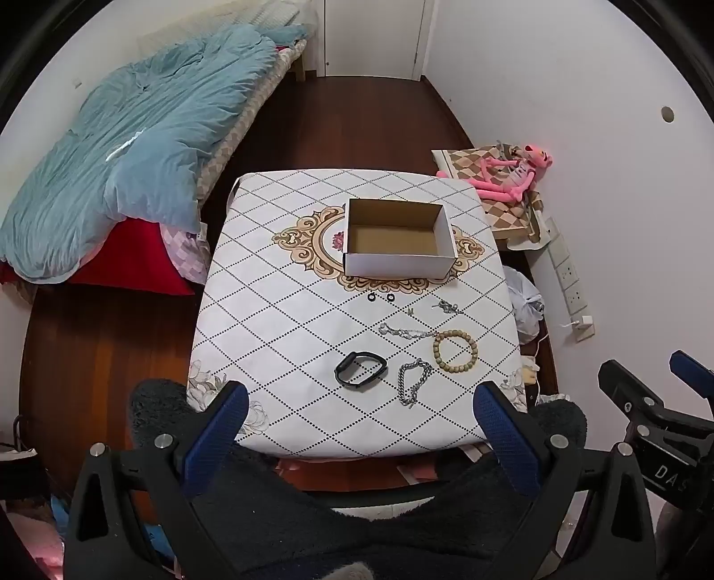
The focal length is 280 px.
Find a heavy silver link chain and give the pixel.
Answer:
(413, 384)

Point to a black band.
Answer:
(360, 371)

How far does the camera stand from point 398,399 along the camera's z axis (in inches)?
15.27

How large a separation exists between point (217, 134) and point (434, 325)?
2.445 feet

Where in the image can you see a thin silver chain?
(406, 331)

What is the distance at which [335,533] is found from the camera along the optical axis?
247 mm

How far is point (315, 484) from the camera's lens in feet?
2.23

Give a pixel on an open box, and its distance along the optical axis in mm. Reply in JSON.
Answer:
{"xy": [400, 239], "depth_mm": 504}

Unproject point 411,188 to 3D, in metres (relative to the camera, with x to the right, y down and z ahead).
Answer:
(0.118, -0.258, 0.572)

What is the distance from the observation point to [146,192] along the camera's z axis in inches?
16.19

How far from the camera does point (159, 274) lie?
0.62 m

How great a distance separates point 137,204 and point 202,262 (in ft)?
0.79

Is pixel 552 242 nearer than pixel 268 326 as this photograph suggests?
No

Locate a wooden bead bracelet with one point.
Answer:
[455,351]

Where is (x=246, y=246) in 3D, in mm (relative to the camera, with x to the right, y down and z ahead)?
(-214, -109, 486)

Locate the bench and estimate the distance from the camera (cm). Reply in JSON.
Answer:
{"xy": [268, 321], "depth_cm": 42.8}

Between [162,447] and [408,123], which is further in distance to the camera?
[408,123]

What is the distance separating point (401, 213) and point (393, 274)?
122 mm

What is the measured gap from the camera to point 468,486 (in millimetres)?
314

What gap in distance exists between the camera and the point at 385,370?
40.6 centimetres

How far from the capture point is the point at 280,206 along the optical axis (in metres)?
0.53

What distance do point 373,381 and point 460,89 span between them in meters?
1.82

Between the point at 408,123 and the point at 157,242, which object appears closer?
the point at 157,242
